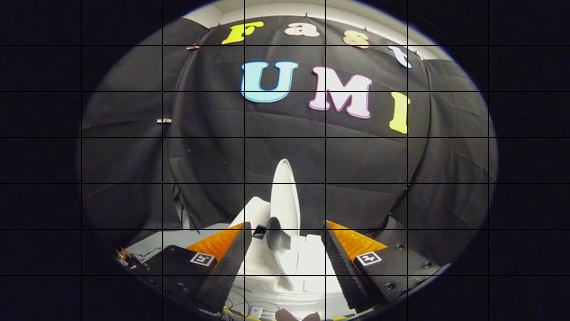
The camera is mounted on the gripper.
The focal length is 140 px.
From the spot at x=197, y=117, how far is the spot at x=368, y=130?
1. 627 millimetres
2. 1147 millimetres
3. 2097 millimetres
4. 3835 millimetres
2. 1147 millimetres
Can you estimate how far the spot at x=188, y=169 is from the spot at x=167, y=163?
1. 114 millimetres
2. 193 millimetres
2. 193 millimetres
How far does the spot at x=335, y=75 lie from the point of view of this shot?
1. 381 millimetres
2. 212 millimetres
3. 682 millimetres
3. 682 millimetres
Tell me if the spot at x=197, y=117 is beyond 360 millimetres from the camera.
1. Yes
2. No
1. Yes
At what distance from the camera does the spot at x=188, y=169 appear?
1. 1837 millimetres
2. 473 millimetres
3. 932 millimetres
3. 932 millimetres
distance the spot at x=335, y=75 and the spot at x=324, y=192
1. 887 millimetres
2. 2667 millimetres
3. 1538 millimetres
1. 887 millimetres
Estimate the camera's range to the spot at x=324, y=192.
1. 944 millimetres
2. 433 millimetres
1. 944 millimetres
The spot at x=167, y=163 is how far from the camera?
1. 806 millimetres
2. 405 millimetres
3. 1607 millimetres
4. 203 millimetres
1. 806 millimetres
